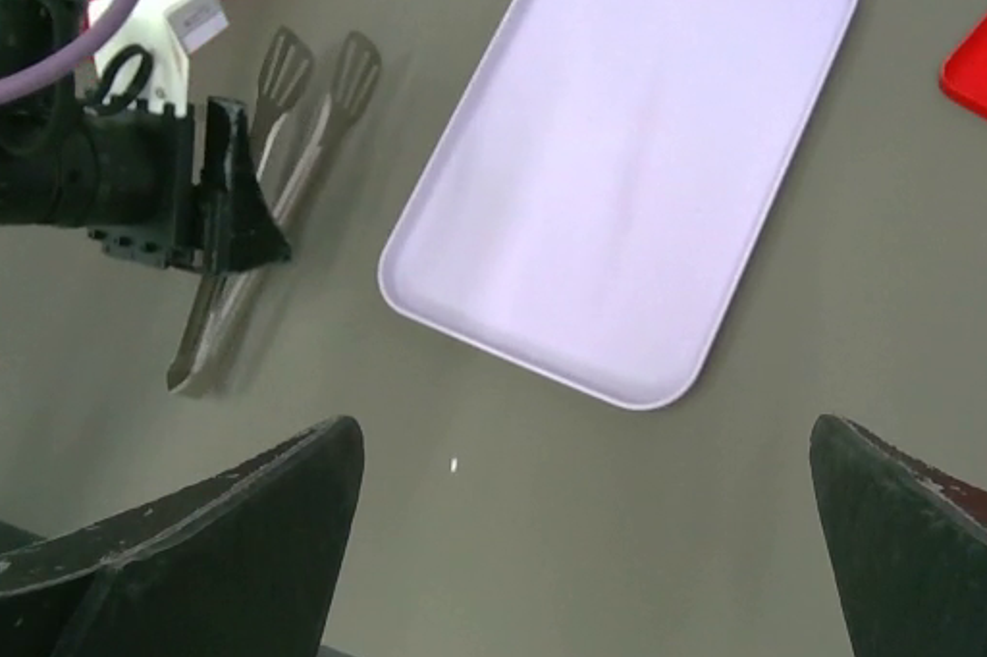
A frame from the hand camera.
In the left-right direction, the tray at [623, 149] is displaced from the claw by 1.7 centimetres right.
The along-axis distance from the fingertips to the tray works out to 30.8 centimetres.
